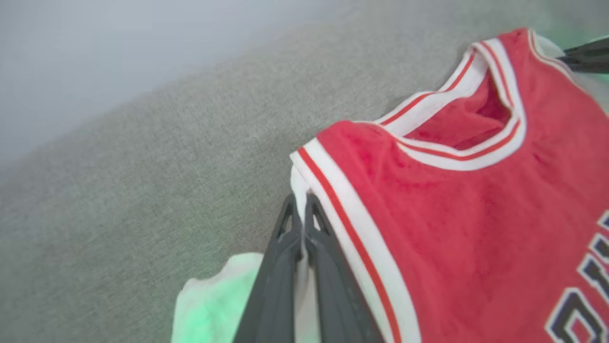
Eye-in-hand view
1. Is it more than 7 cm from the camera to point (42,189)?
Yes.
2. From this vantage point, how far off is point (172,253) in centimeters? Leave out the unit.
15.5
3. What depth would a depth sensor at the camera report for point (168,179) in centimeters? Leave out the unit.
17.2
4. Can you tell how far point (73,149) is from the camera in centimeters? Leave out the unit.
16.8
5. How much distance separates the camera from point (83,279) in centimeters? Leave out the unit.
14.1
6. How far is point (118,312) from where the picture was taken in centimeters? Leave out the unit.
13.8
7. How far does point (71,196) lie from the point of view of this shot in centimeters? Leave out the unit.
15.8
